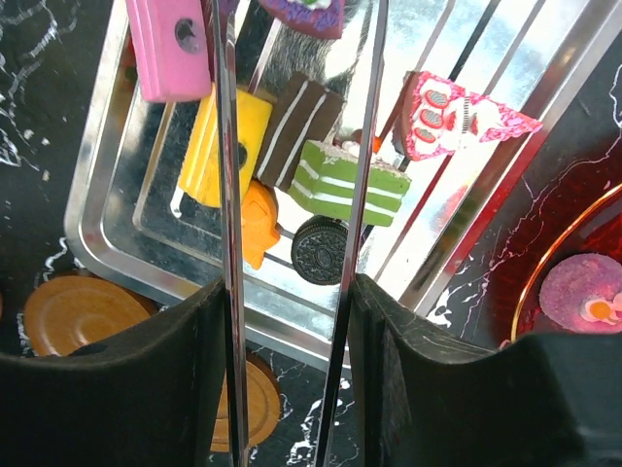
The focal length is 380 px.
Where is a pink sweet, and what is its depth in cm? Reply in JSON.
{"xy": [167, 28], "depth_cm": 19.0}
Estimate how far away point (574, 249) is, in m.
0.257
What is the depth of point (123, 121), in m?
0.244
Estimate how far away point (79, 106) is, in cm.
24.5
